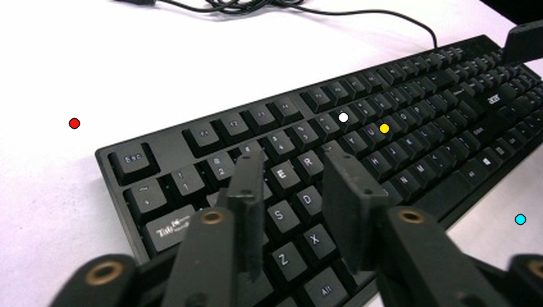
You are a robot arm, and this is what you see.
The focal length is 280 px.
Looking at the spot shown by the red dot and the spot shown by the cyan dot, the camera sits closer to the spot shown by the red dot.
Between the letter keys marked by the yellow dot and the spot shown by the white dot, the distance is 1.2 in.
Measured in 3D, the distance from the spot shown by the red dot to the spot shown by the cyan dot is 12.3 in.
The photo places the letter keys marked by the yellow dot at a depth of 7.6 in.
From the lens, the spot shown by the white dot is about 7.4 in away.
